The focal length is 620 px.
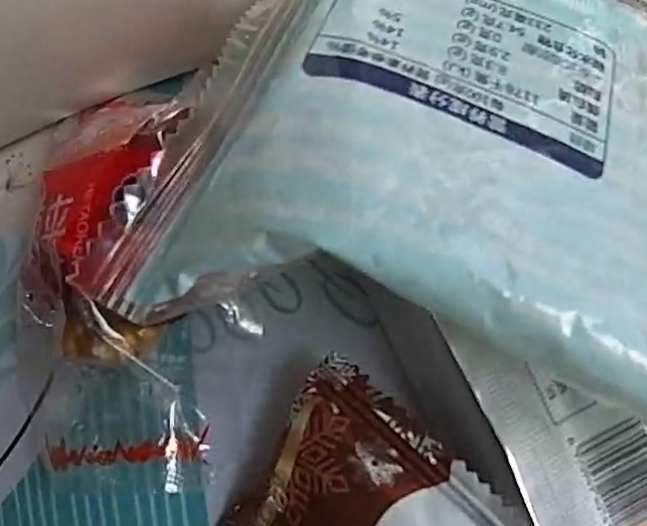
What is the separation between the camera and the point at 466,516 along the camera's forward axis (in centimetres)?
10.0

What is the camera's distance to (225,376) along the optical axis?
0.400 ft

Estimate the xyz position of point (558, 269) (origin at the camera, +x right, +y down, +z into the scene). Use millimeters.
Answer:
(37, 0, 94)

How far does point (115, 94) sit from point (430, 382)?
94 millimetres

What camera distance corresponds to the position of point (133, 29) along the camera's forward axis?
11.7cm

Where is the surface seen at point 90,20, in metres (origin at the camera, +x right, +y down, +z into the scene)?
(-0.044, -0.050, 0.109)

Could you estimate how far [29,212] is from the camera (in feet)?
0.45

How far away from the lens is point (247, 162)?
0.333 feet

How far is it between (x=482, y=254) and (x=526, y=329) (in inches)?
0.52

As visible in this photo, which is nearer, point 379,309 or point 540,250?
point 540,250

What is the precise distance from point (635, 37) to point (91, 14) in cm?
11.6

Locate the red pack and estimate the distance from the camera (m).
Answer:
(89,212), 0.106 m

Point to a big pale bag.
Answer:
(541,182)

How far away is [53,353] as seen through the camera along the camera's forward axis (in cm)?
12.7

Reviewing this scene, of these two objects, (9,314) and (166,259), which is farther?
(9,314)

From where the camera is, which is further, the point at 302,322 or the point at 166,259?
the point at 302,322

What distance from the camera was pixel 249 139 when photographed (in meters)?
0.10

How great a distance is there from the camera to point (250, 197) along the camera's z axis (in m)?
0.10

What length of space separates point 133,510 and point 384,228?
0.08 metres
